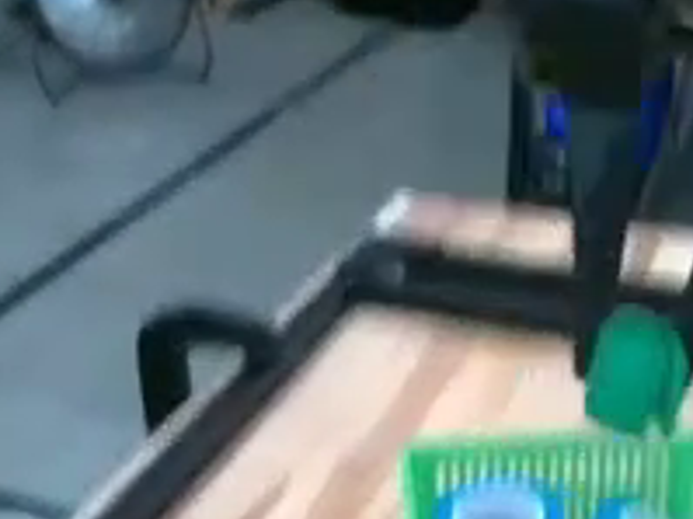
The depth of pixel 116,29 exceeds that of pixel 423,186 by 0.8m.
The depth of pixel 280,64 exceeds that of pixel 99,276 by 1.5m.
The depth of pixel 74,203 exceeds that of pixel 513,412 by 2.6m.
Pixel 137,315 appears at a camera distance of 2.6m.
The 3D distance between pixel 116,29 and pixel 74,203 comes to 1.0m.
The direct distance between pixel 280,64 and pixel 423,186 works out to 1.3m.
